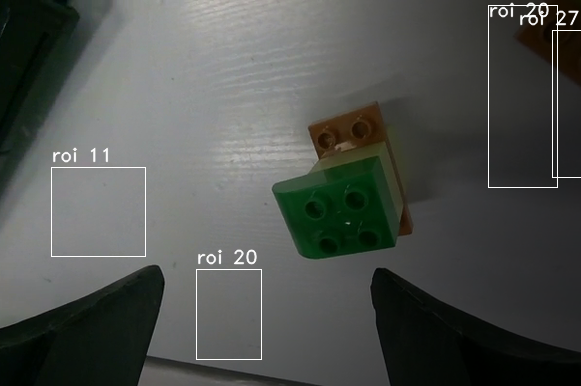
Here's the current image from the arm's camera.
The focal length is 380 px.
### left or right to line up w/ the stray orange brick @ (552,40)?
right

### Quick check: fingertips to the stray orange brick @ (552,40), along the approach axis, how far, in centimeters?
5.2

